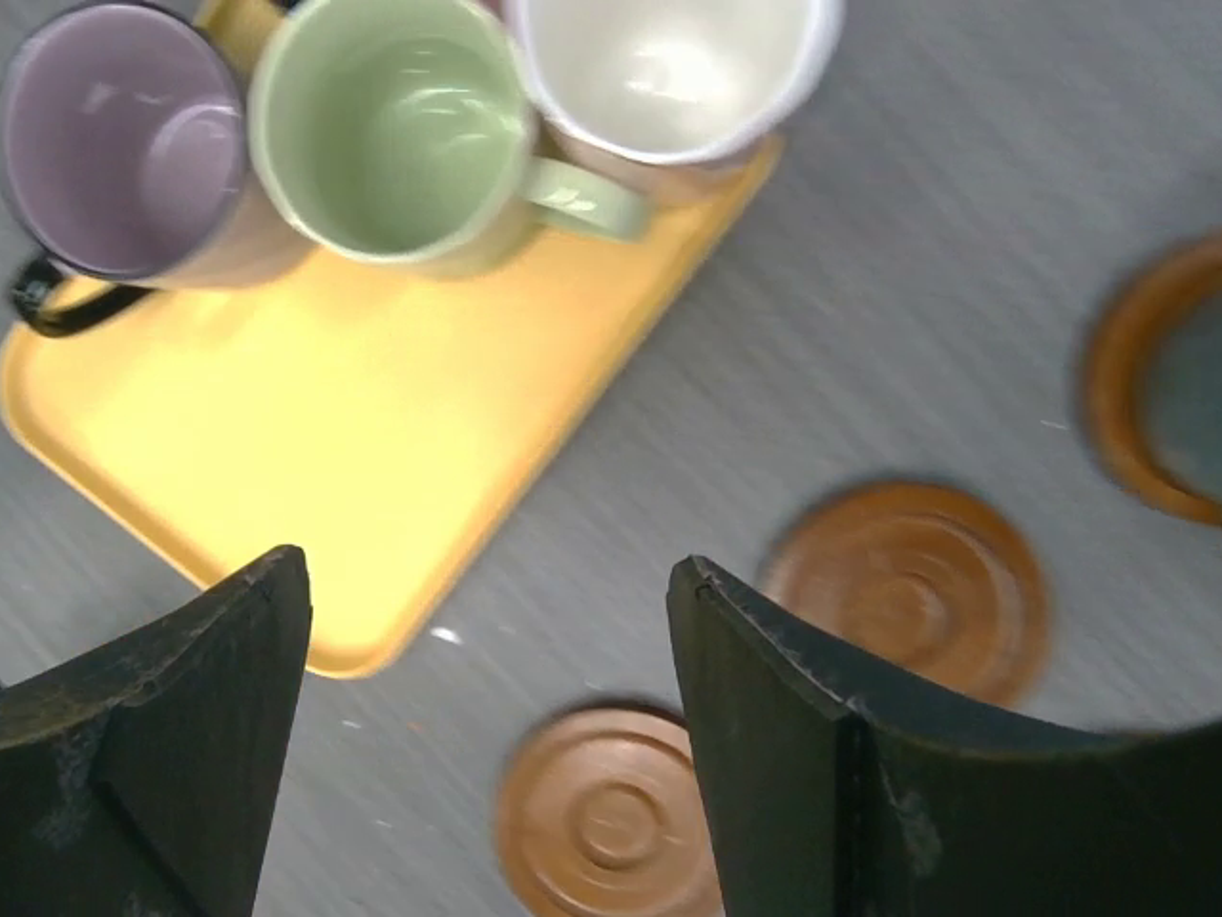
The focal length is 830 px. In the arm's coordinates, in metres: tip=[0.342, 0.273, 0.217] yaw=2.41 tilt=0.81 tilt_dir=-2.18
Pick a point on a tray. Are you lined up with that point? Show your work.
Tray: pixel (331, 411)
Going straight down, the gripper lands at: (553, 476)
Offset right in the picture ~ -0.096 m
Offset up in the picture ~ 0.028 m
Picture right, in the arm's axes = (cos(yaw), sin(yaw)) = (cos(2.41), sin(2.41)) = (-0.744, 0.668)
Picture up, in the arm's axes = (-sin(yaw), cos(yaw)) = (-0.668, -0.744)
Move = offset right * picture right + offset up * picture up = -0.096 * (-0.744, 0.668) + 0.028 * (-0.668, -0.744) = (0.053, -0.085) m
Goal = tip + move = (0.342, 0.273) + (0.053, -0.085) = (0.395, 0.188) m
Distance to move = sqrt(0.053**2 + (-0.085)**2) = 0.100 m
Lined up (within 0.02 m)? 0.100 >= 0.02, so no
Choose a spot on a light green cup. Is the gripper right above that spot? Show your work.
Light green cup: pixel (403, 172)
Going straight down, the gripper lands at: (553, 476)
Offset right in the picture ~ -0.061 m
Offset up in the picture ~ 0.127 m
Picture right, in the arm's axes = (cos(yaw), sin(yaw)) = (cos(2.41), sin(2.41)) = (-0.744, 0.668)
Picture up, in the arm's axes = (-sin(yaw), cos(yaw)) = (-0.668, -0.744)
Move = offset right * picture right + offset up * picture up = -0.061 * (-0.744, 0.668) + 0.127 * (-0.668, -0.744) = (-0.039, -0.135) m
Goal = tip + move = (0.342, 0.273) + (-0.039, -0.135) = (0.303, 0.138) m
Distance to move = sqrt((-0.039)**2 + (-0.135)**2) = 0.141 m
Lined up (within 0.02 m)? 0.141 >= 0.02, so no
